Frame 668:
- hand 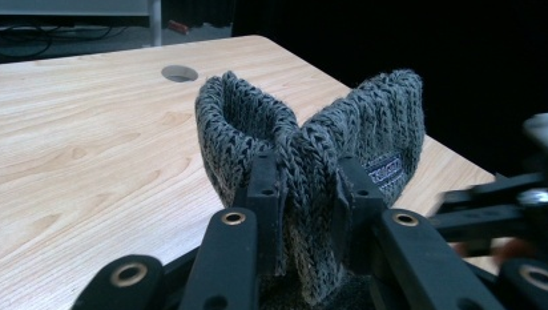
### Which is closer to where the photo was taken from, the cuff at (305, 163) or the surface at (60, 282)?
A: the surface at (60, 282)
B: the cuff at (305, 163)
B

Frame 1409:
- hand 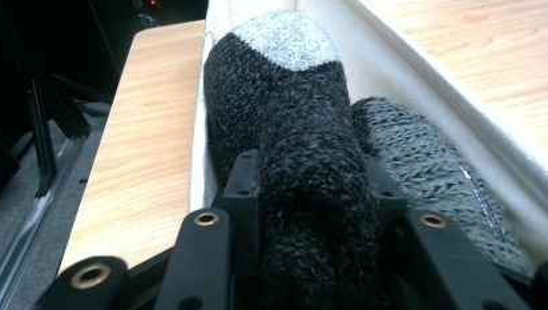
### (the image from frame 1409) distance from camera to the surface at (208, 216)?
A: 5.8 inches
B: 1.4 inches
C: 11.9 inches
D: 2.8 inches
D

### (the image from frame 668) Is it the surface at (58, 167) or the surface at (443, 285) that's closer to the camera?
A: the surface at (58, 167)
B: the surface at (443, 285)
B

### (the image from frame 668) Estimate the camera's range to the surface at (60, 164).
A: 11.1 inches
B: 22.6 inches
A

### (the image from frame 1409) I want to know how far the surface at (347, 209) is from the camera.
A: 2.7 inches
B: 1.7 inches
A

